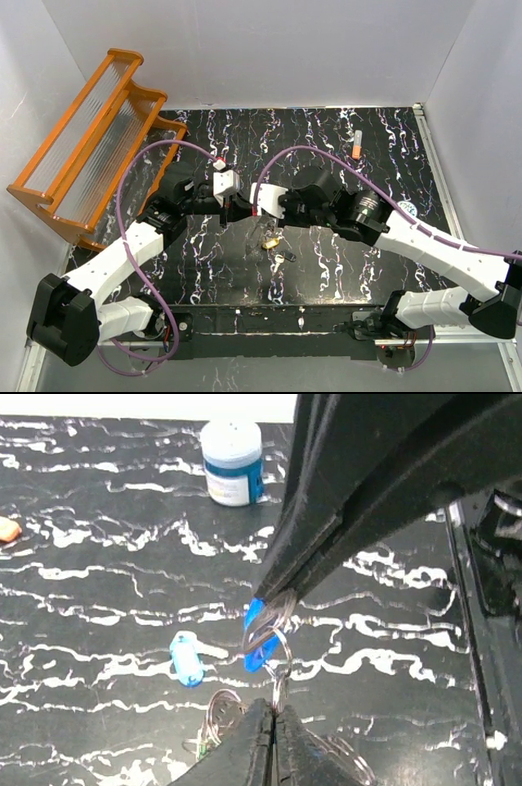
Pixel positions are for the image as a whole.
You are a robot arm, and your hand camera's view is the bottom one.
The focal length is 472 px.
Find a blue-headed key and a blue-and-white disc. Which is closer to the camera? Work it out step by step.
Blue-headed key: pixel (186, 657), depth: about 41.5 cm
Blue-and-white disc: pixel (232, 462), depth: about 48.6 cm
Compare the depths: 41.5 < 48.6
Answer: blue-headed key
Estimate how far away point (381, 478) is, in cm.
12.0
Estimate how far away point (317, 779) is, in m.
0.084
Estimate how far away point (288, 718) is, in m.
0.123
